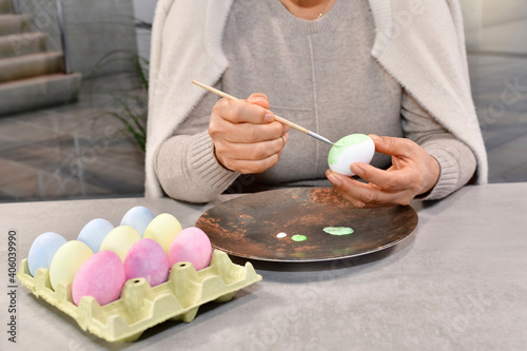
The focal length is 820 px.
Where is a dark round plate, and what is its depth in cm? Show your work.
Pixel: (304, 219)
Edges: (196, 226), (415, 226)
Span in pixels = 415 − 196 = 219 px
Physical span ≈ 24.3 cm
Distance = focal length × physical span ÷ span in pixels = 820 × 24.3 ÷ 219 = 91.0 cm
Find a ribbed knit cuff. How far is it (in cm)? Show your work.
Pixel: (209, 163)
Edges: (193, 137), (225, 189)
Span in pixels = √((225 − 193)² + (189 − 137)²) = 61 px
Physical span ≈ 7.5 cm
Distance = focal length × physical span ÷ span in pixels = 820 × 7.5 ÷ 61 = 100.8 cm
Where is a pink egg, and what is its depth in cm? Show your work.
Pixel: (99, 278)
Edges: (74, 301), (120, 259)
Span in pixels = √((120 − 74)² + (301 − 259)²) = 62 px
Physical span ≈ 5.5 cm
Distance = focal length × physical span ÷ span in pixels = 820 × 5.5 ÷ 62 = 72.7 cm
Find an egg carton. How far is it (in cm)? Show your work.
Pixel: (145, 296)
Edges: (38, 296), (259, 279)
Span in pixels = √((259 − 38)² + (296 − 279)²) = 222 px
Physical span ≈ 19.6 cm
Distance = focal length × physical span ÷ span in pixels = 820 × 19.6 ÷ 222 = 72.4 cm
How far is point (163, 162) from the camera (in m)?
1.086
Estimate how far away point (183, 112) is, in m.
1.118
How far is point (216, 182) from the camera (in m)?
1.012
